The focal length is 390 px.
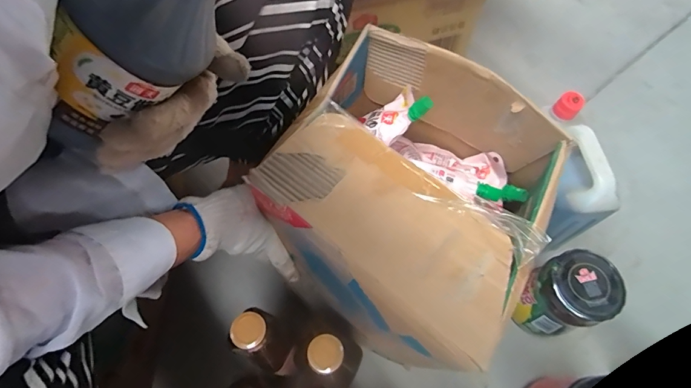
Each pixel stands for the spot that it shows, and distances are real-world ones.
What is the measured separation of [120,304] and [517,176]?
42.3cm

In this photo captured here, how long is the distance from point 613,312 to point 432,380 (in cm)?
25.2

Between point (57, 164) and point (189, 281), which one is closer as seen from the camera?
point (57, 164)

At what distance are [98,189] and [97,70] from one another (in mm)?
120

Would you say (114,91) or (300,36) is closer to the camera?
(114,91)

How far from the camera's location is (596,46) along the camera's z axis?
0.794m

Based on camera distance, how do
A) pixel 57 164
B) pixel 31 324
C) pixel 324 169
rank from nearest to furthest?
pixel 31 324
pixel 57 164
pixel 324 169

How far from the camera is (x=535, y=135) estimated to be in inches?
15.51

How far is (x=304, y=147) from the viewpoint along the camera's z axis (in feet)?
1.206

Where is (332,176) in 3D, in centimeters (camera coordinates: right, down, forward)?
(-1.2, -1.6, 35.4)

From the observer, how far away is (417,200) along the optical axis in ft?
1.139

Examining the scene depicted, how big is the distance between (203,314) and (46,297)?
1.184 ft

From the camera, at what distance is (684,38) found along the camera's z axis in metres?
0.810

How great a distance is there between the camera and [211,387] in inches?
21.63

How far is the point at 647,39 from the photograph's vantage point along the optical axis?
801 millimetres

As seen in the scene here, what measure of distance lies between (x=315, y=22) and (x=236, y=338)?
296mm

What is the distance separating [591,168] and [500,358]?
0.291 metres

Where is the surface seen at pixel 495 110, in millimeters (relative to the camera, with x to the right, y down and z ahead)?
(161, -90, 418)

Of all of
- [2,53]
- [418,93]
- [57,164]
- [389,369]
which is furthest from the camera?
[389,369]

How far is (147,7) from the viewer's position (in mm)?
208

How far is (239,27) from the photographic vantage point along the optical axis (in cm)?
34.2

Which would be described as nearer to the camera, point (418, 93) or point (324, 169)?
point (324, 169)

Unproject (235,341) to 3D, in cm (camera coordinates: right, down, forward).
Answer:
(-9.6, 12.9, 34.0)
